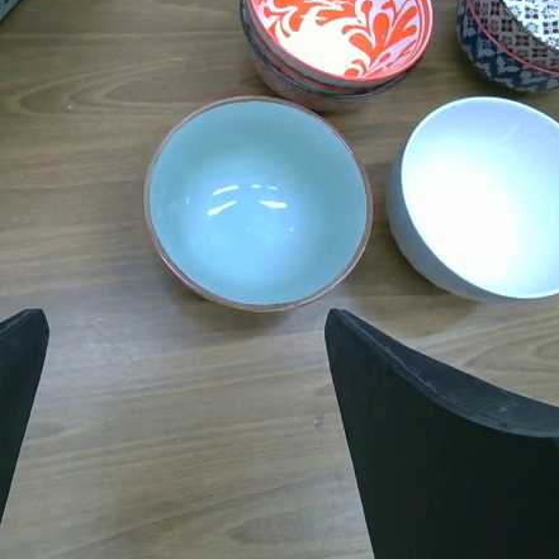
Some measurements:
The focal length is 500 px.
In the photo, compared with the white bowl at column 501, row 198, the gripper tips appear lower.
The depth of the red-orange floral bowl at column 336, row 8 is 33 centimetres.
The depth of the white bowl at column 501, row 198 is 30 centimetres.
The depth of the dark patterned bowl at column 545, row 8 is 35 centimetres.
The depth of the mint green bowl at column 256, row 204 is 30 centimetres.
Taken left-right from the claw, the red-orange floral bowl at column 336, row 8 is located 9 centimetres right.
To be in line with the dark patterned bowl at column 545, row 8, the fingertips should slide 25 centimetres right.
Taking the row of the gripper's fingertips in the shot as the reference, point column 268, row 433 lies below it.
